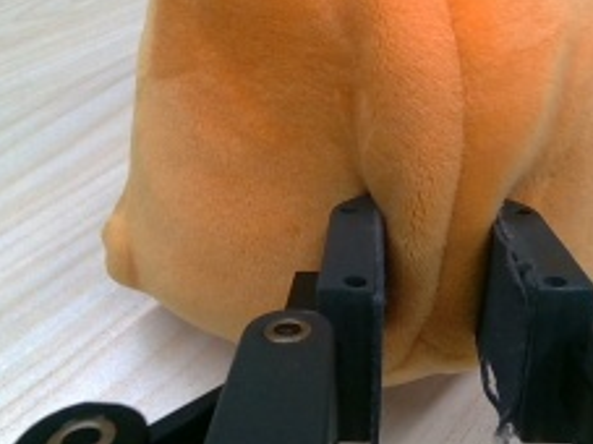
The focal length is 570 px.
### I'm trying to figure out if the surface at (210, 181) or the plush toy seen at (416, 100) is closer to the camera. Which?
The plush toy seen at (416, 100)

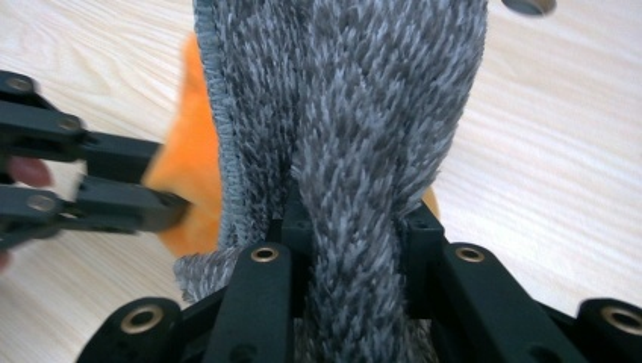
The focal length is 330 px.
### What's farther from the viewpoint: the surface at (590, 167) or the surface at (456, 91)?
The surface at (590, 167)

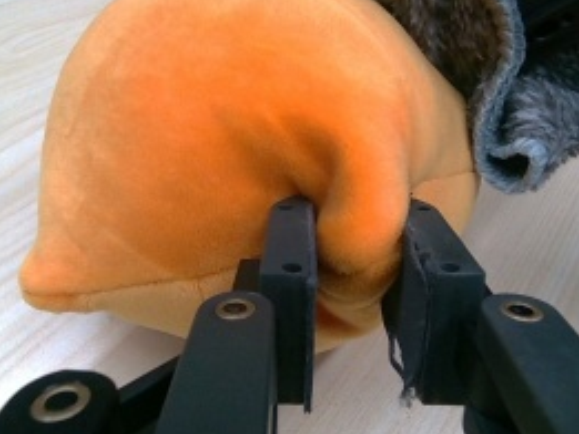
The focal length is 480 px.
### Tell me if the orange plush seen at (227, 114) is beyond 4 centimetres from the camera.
Yes

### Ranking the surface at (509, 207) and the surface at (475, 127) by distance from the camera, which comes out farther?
The surface at (509, 207)

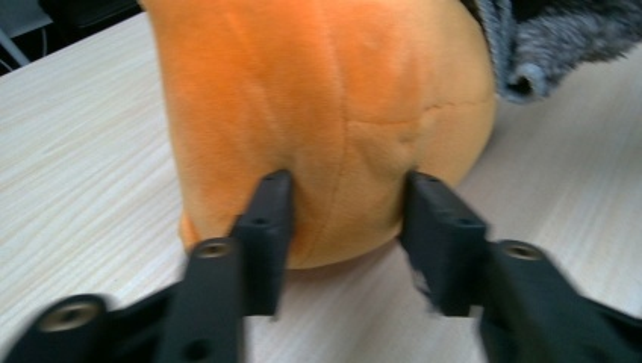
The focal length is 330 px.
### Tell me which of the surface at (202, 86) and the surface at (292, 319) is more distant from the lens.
The surface at (292, 319)

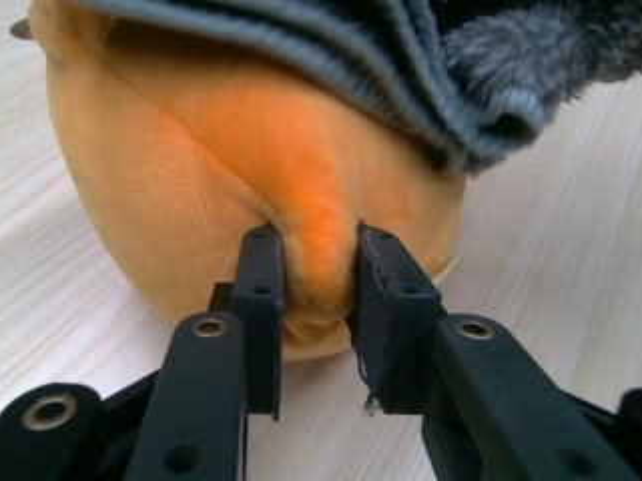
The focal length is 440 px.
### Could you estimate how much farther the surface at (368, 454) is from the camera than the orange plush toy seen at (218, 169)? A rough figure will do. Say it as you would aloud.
Four centimetres

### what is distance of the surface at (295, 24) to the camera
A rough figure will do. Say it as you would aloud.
Eleven centimetres

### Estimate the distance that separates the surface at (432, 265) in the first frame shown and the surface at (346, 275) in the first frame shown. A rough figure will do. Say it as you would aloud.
Two centimetres

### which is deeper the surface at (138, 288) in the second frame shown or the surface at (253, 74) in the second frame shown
The surface at (138, 288) in the second frame shown

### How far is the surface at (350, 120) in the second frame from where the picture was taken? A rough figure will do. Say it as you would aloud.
Seven centimetres

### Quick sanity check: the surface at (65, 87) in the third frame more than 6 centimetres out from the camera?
Yes

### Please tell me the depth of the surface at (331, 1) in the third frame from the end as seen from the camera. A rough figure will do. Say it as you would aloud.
Nine centimetres

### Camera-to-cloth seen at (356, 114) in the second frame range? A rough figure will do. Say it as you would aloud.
Seven centimetres

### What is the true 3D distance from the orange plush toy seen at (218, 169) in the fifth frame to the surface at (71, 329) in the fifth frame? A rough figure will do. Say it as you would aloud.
Ten centimetres

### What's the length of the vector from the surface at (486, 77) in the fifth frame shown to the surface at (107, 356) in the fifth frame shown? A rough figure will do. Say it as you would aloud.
Sixteen centimetres

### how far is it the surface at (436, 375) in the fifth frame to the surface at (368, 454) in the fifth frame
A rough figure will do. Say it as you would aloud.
Nine centimetres

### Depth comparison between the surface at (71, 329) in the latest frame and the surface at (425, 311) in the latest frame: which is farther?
The surface at (71, 329) in the latest frame

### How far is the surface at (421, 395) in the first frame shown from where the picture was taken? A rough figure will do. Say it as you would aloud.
Fifteen centimetres

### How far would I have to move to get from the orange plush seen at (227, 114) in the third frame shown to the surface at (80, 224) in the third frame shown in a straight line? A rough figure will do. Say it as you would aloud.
Four centimetres

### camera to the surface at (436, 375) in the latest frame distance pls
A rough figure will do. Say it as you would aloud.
Seven centimetres

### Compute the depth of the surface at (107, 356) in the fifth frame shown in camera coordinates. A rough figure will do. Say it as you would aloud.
Sixteen centimetres

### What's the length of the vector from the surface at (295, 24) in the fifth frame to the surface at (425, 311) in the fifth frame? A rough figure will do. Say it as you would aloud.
Eight centimetres

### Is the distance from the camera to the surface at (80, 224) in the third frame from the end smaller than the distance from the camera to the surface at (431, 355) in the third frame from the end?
No

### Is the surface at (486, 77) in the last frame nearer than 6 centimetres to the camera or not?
No

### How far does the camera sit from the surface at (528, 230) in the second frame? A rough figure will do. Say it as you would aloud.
Twenty-one centimetres

